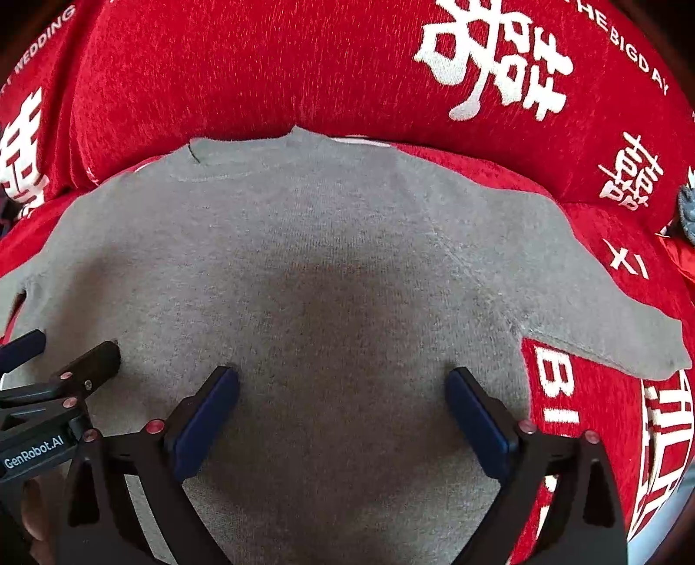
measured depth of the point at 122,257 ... 6 in
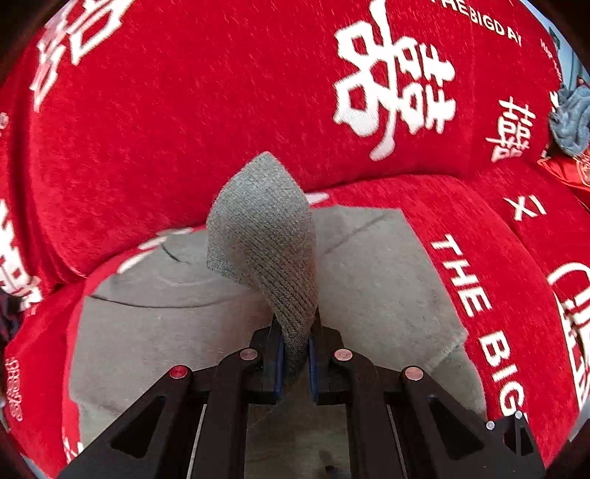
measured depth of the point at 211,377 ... 3 in
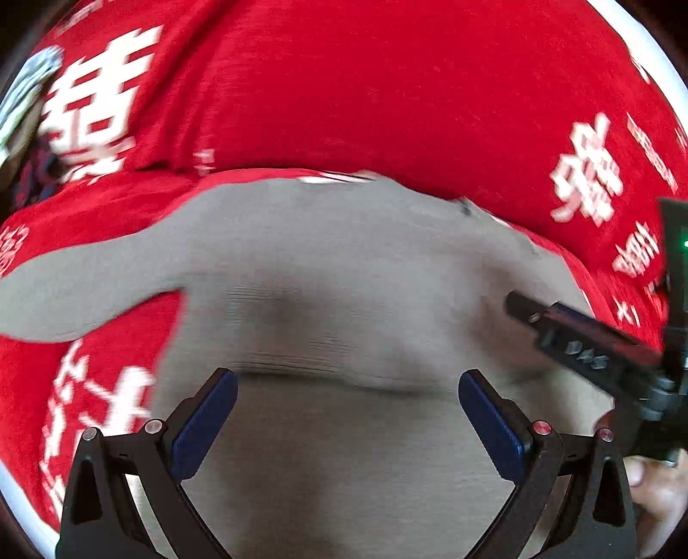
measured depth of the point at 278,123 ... 11 in
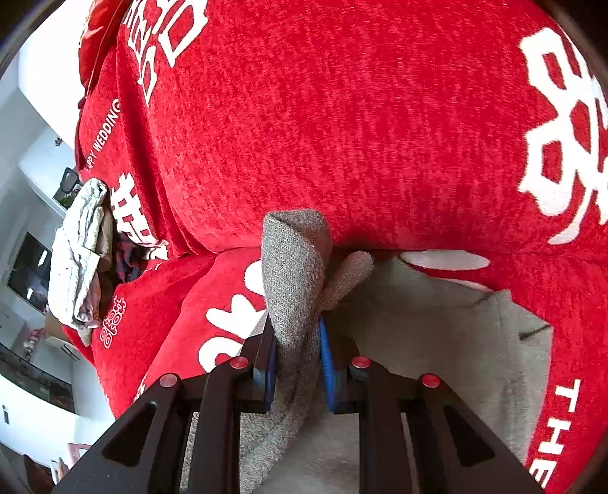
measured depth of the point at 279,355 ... 4 in
